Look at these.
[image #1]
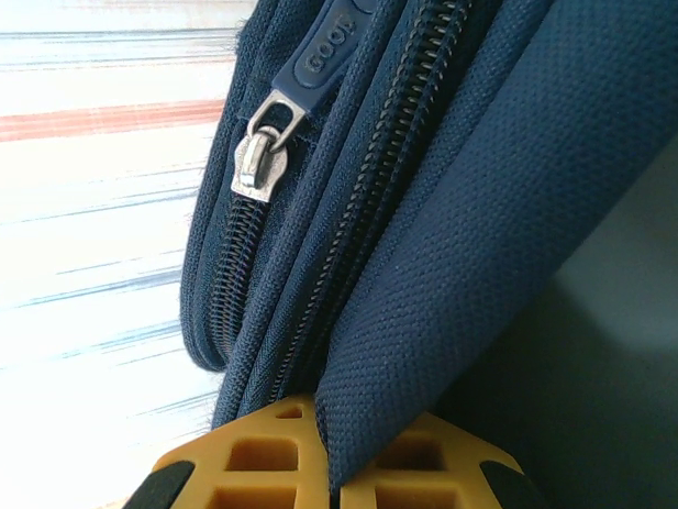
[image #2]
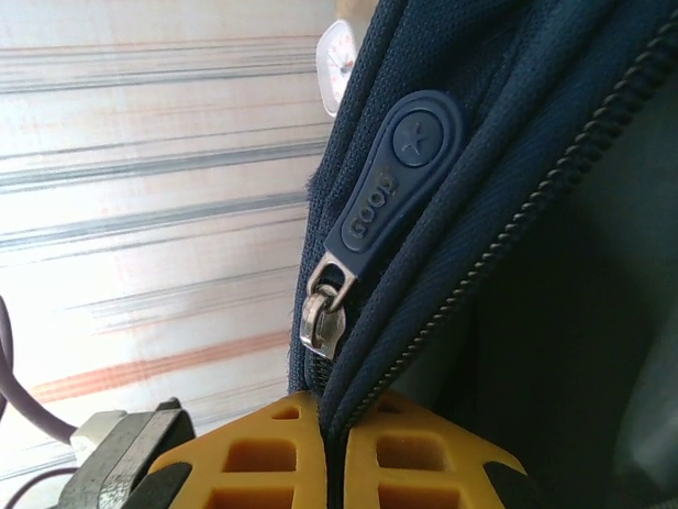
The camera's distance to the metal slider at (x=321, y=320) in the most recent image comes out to 7.5 cm.
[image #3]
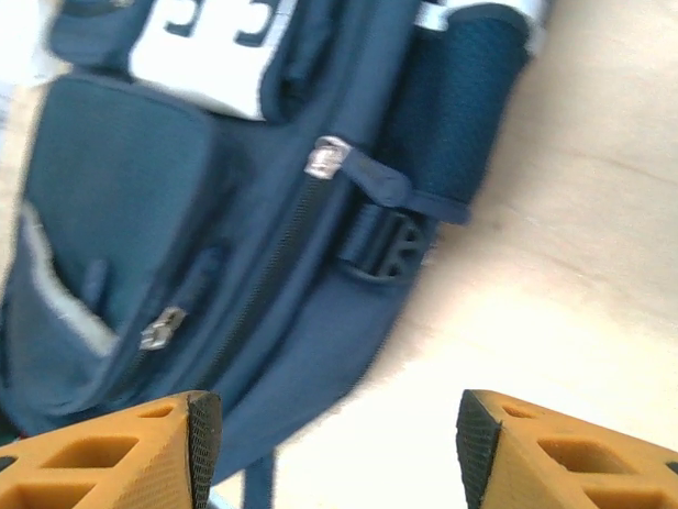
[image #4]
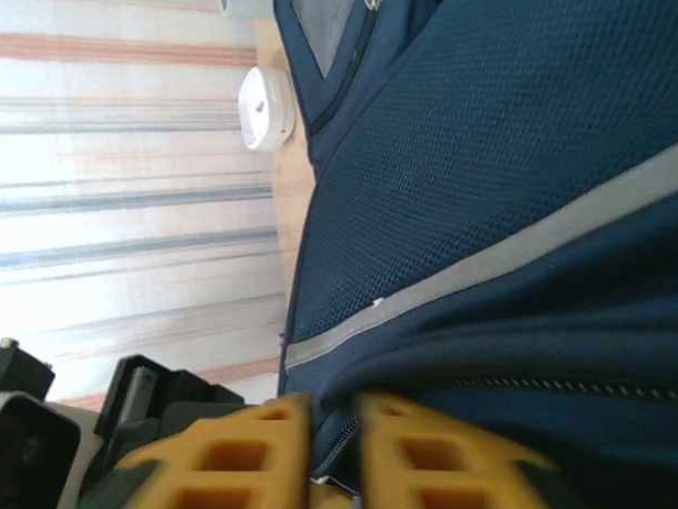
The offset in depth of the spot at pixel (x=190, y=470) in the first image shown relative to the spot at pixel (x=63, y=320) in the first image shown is -50.2 cm.
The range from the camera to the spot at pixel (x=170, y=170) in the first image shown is 61.2 cm.
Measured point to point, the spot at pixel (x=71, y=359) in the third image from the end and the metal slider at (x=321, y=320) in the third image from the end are 68.5 cm apart.
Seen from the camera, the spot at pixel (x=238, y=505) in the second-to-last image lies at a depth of 26.3 cm.
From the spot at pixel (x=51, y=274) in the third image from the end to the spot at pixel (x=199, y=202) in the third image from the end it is 22.2 cm.
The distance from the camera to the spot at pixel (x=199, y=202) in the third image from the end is 62.1 cm.
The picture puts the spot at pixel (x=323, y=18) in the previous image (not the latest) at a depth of 16.3 cm.
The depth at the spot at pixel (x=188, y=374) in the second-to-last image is 19.7 cm.
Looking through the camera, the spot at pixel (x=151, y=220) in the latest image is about 67.4 cm away.
